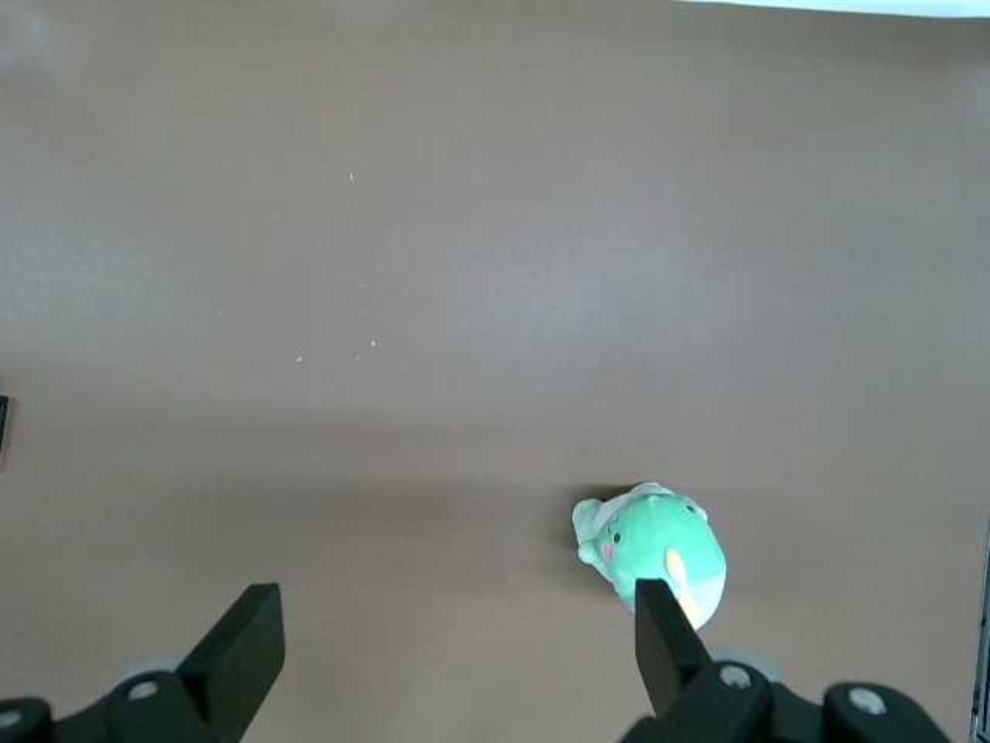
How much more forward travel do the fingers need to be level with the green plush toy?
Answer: 31.0 cm
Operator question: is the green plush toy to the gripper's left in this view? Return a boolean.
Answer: false
